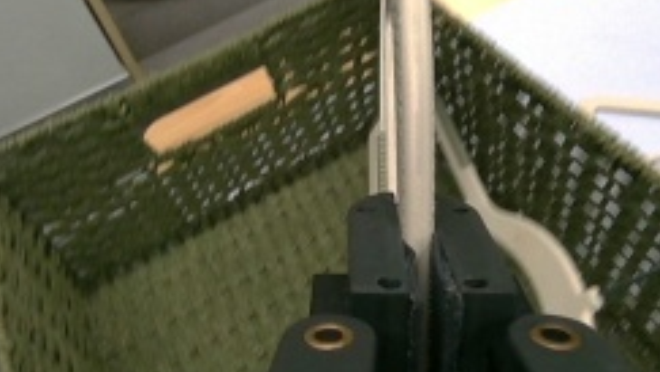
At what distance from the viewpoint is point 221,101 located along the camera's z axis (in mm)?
506

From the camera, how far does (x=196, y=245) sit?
1.280 ft

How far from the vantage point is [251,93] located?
1.658 ft

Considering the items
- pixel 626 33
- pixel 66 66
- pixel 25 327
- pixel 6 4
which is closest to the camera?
pixel 25 327

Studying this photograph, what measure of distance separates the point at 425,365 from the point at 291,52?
291 millimetres

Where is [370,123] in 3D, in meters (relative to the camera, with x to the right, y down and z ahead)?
(0.029, -0.044, 0.423)

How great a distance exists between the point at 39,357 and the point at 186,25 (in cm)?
155.5

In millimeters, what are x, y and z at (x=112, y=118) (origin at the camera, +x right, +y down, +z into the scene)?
(-118, -37, 326)

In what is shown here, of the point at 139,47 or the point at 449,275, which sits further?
the point at 139,47

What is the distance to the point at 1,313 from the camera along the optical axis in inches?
9.44

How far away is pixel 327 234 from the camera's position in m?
0.38

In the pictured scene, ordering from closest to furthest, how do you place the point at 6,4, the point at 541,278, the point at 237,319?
the point at 541,278 < the point at 237,319 < the point at 6,4

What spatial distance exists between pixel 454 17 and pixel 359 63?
92 mm

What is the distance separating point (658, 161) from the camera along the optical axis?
1.222 ft

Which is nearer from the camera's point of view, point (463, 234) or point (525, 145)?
point (463, 234)

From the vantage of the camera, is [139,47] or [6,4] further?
[139,47]

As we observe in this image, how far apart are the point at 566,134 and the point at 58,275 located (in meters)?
0.29

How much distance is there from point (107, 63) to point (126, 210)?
1.18 m

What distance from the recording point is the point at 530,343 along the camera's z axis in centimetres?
6.8

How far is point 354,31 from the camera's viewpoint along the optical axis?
1.209 ft

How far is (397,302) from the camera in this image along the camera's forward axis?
7.7 cm

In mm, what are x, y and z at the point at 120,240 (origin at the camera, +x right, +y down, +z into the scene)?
(-132, 35, 376)
